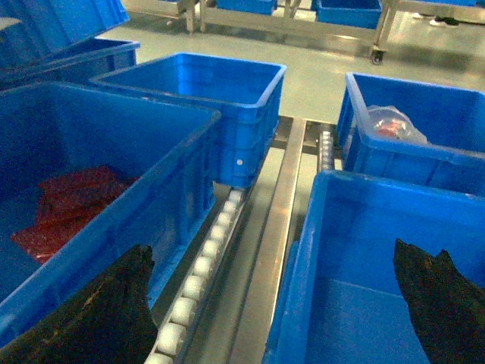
* **shift to point the jaws at the blue crate at x=342, y=314:** 10.7 centimetres right / 25.2 centimetres down
* **the blue crate at x=342, y=314 forward offset from the gripper tips along the gripper's pointing direction:** 16.7 centimetres
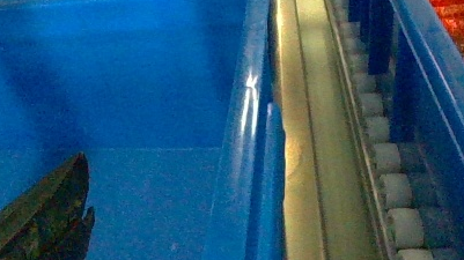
* **the small blue bin at x=146, y=80 forward offset from the gripper tips along the gripper's pointing direction:** 24.2 centimetres
